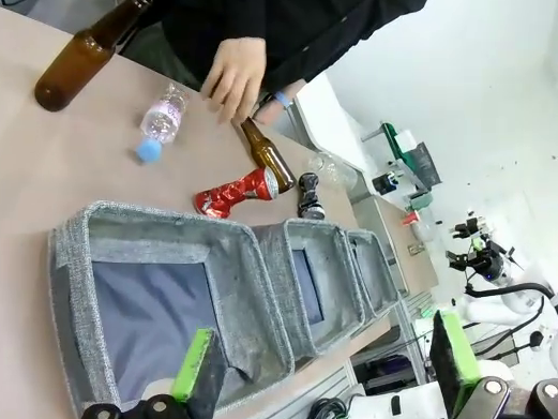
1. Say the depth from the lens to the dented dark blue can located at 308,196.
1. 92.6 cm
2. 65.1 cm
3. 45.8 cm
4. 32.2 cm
1.
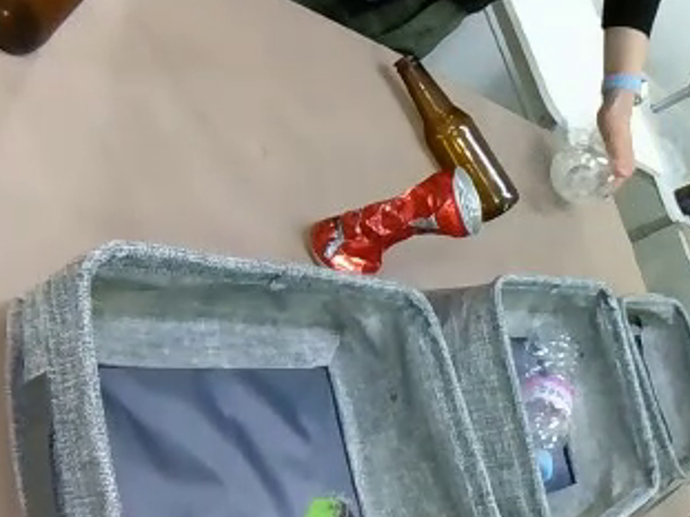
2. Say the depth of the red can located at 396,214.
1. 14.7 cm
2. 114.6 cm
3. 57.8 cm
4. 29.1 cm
3.
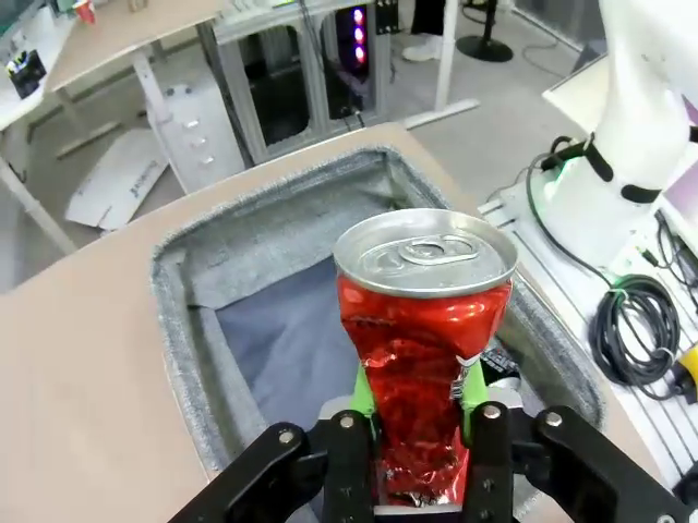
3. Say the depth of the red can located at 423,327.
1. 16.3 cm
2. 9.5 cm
2.
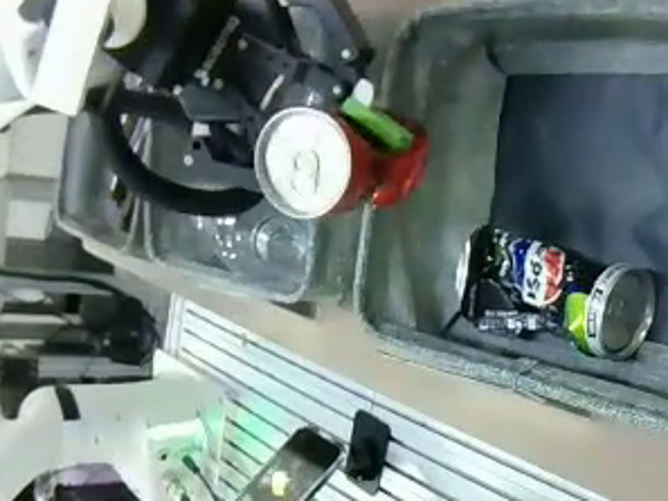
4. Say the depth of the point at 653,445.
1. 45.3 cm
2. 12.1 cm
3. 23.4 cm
1.
